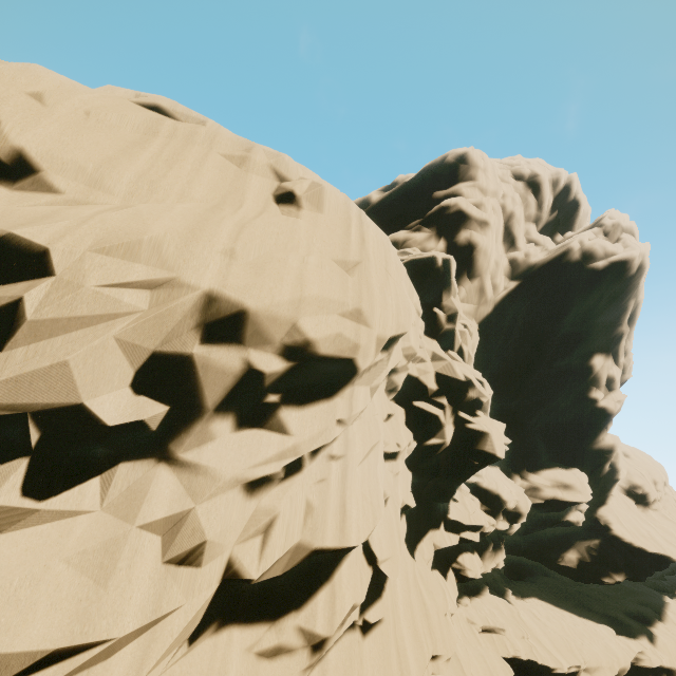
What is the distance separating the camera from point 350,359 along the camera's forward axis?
23.2 ft

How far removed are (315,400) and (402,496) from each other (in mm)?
7414

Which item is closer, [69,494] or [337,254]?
[69,494]

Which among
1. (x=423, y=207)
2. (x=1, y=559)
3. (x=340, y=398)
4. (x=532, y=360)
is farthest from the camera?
(x=532, y=360)

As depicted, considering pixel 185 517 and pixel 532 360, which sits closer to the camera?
pixel 185 517

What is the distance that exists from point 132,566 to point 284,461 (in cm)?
258

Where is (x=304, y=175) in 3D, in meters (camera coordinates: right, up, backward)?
(-0.99, 4.83, -10.08)

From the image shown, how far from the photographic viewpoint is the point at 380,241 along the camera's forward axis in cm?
1007

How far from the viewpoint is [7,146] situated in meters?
6.12

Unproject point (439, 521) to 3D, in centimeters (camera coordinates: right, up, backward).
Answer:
(522, -938, -1730)

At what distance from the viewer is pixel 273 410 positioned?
6461 millimetres

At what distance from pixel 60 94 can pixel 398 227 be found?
807 inches

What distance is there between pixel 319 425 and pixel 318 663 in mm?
5799

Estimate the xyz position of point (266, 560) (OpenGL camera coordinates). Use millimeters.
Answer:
(-1200, -3741, -5688)

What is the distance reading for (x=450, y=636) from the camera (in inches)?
467

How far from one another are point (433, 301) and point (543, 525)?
26011 mm

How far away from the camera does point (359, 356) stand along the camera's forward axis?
7.12m

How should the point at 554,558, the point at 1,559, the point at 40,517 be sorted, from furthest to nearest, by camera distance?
the point at 554,558 > the point at 40,517 > the point at 1,559

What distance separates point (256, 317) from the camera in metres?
5.71

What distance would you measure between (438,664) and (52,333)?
14.1 m

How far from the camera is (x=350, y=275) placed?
8.20 metres

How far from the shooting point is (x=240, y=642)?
5836mm
